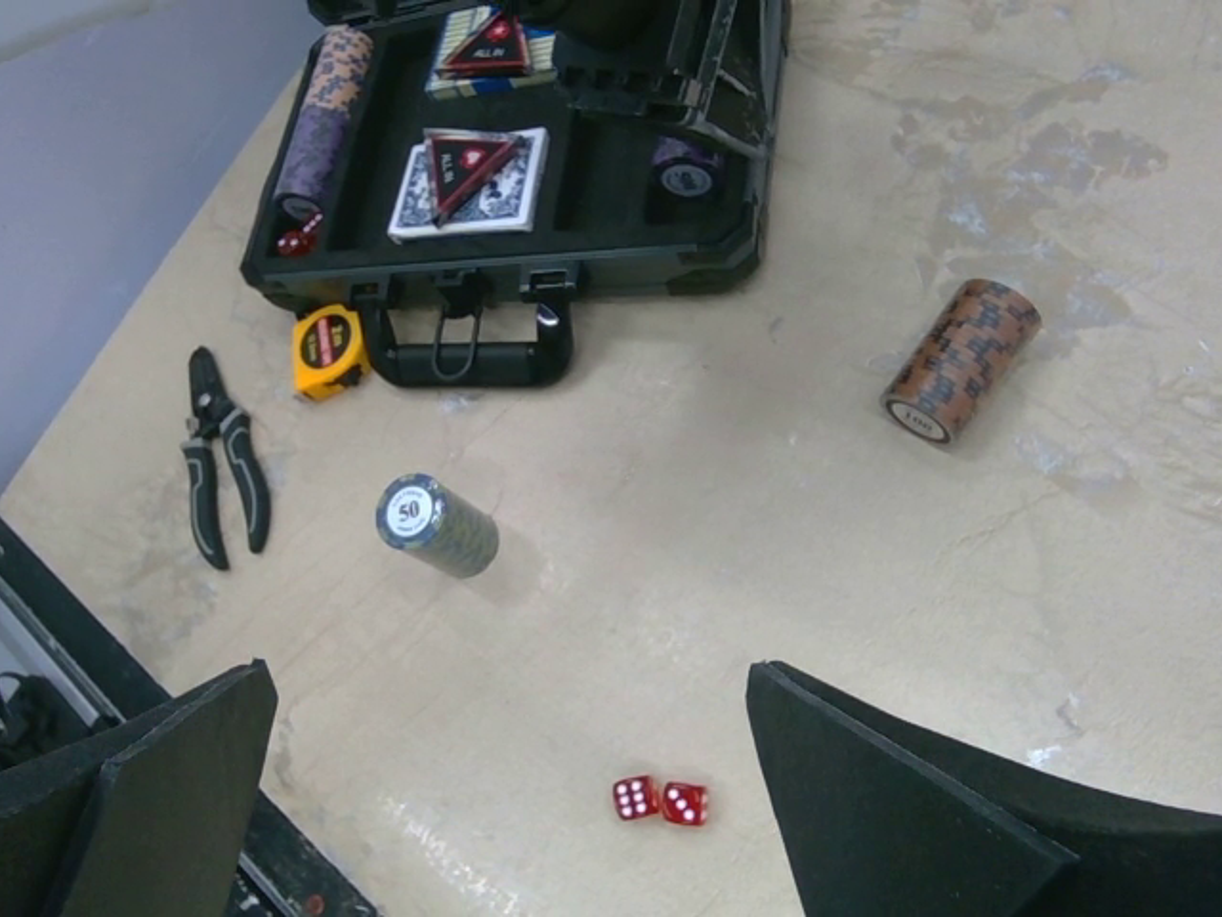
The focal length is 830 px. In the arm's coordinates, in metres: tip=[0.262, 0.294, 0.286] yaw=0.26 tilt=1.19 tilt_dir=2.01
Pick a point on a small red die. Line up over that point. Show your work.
Small red die: pixel (634, 791)
Going straight down, the gripper lands at: (749, 772)
Gap right in the picture: about -0.050 m
Gap up in the picture: about -0.008 m
Picture right, in the arm's axes = (cos(yaw), sin(yaw)) = (cos(0.26), sin(0.26)) = (0.966, 0.257)
Picture up, in the arm's axes = (-sin(yaw), cos(yaw)) = (-0.257, 0.966)
Move = gap right * picture right + gap up * picture up = -0.050 * (0.966, 0.257) + (-0.008) * (-0.257, 0.966) = (-0.046, -0.021) m
New position = tip + move = (0.262, 0.294) + (-0.046, -0.021) = (0.216, 0.273) m
Length of the move = sqrt((-0.046)^2 + (-0.021)^2) = 0.051 m
Lined up already (within 0.02 m)? 0.051 >= 0.02, so no
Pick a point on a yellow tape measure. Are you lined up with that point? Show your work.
Yellow tape measure: pixel (331, 348)
Going straight down, the gripper lands at: (749, 772)
Gap right in the picture: about -0.231 m
Gap up in the picture: about 0.265 m
Picture right, in the arm's axes = (cos(yaw), sin(yaw)) = (cos(0.26), sin(0.26)) = (0.966, 0.257)
Picture up, in the arm's axes = (-sin(yaw), cos(yaw)) = (-0.257, 0.966)
Move = gap right * picture right + gap up * picture up = -0.231 * (0.966, 0.257) + 0.265 * (-0.257, 0.966) = (-0.291, 0.197) m
New position = tip + move = (0.262, 0.294) + (-0.291, 0.197) = (-0.029, 0.491) m
Length of the move = sqrt((-0.291)^2 + 0.197^2) = 0.351 m
Lined up (within 0.02 m)? 0.351 >= 0.02, so no
